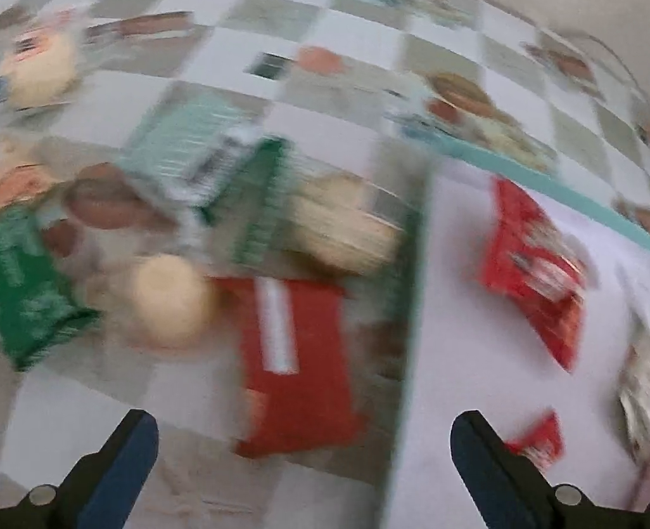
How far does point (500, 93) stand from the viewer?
0.265 m

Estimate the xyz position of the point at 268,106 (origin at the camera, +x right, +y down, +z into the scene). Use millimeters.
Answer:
(-32, -95, 218)

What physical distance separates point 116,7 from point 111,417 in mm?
318

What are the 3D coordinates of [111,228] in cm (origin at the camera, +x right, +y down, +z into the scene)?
(-10.7, -2.1, 17.6)

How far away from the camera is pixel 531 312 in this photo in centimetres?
18.6

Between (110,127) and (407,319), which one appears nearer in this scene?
(407,319)

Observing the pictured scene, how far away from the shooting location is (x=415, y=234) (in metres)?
0.182

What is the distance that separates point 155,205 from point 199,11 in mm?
188

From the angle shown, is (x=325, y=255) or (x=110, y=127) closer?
(x=325, y=255)

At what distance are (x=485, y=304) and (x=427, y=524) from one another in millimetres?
114

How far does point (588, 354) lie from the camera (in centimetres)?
19.4

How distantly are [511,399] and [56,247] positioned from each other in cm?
24.9

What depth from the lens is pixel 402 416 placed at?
0.450 feet

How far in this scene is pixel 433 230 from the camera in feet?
0.660

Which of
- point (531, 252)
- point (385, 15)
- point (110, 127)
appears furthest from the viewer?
point (385, 15)

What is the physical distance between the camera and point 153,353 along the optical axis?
15.8cm

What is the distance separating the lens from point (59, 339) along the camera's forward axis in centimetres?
13.7
